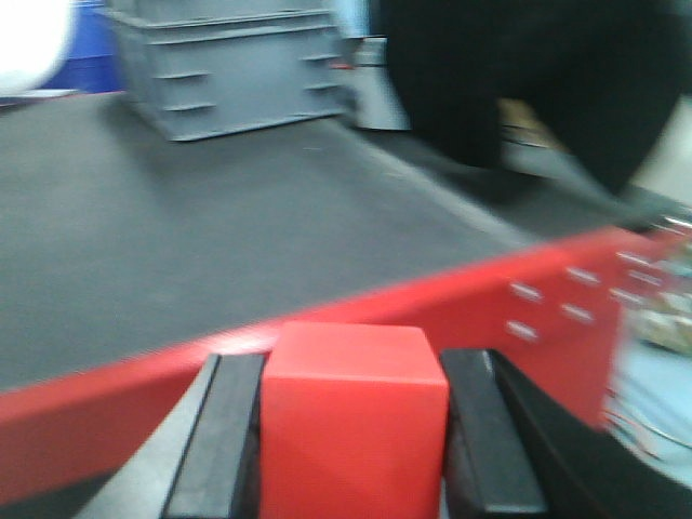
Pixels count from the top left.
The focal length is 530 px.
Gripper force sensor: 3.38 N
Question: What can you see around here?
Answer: I can see a red block between dark gripper fingers, a dark flat surface with a red edge, a grey plastic crate, something blue and a dark shape at the back.

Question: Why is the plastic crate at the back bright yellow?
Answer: The crate at the back is actually grey, not yellow.

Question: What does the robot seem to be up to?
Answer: Holding or gripping a block

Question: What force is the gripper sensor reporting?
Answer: The gripper force sensor reads 3.38 N.

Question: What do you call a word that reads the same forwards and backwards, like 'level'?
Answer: A word that reads the same in both directions is called a palindrome.

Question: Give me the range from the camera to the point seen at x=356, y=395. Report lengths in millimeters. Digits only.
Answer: 93

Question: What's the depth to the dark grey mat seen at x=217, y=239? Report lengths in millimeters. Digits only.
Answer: 766

